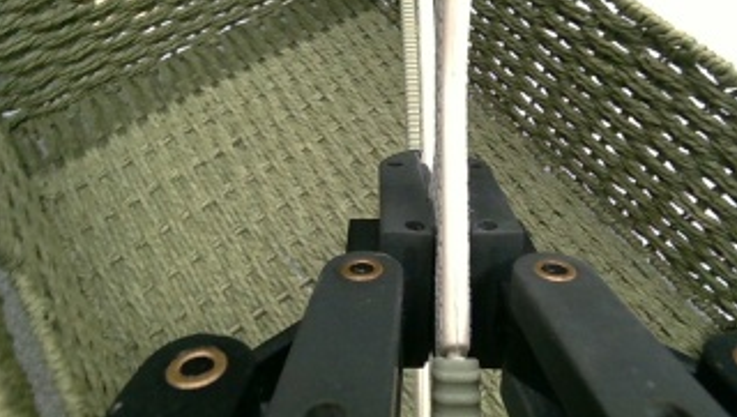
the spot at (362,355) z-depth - 6.1 cm
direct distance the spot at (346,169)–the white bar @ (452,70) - 22.1 cm
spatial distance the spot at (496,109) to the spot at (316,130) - 11.3 cm
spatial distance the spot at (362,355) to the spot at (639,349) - 3.4 cm
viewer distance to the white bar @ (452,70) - 7.8 cm
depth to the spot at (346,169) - 29.7 cm
